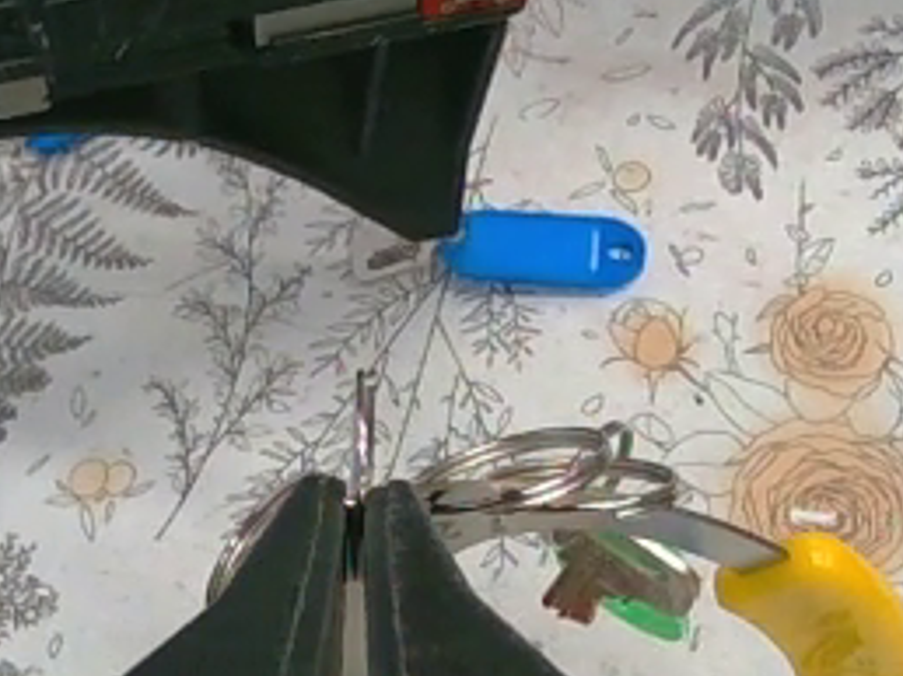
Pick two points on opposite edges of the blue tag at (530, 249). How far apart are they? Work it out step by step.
Physical size ≈ 4.7 cm
Endpoints: (442, 243), (645, 258)
Size in the image = sqrt((645 - 442)^2 + (258 - 243)^2) = 204 px
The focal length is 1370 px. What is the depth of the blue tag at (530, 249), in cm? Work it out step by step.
Depth = focal length * physical size / size in the image = 1370 * 4.7 / 204 = 31.6 cm
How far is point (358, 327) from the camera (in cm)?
32.6
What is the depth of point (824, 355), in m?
0.297
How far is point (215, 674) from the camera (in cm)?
9.1
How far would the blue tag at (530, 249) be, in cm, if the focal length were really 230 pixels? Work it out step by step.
Depth = focal length * physical size / size in the image = 230 * 4.7 / 204 = 5.3 cm
